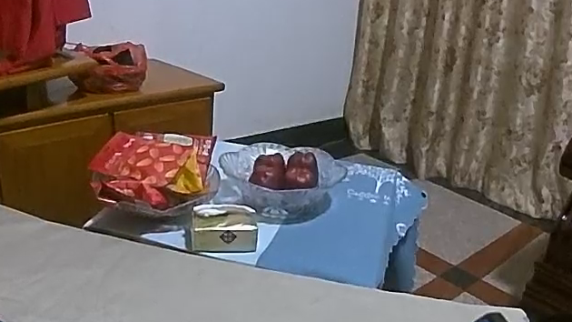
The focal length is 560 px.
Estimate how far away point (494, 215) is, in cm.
238.8
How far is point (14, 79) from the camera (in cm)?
140.9
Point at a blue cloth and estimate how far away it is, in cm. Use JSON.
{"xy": [364, 238], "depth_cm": 110.2}
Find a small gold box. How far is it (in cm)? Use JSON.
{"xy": [218, 226], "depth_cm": 100.6}
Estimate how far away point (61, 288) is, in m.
0.883
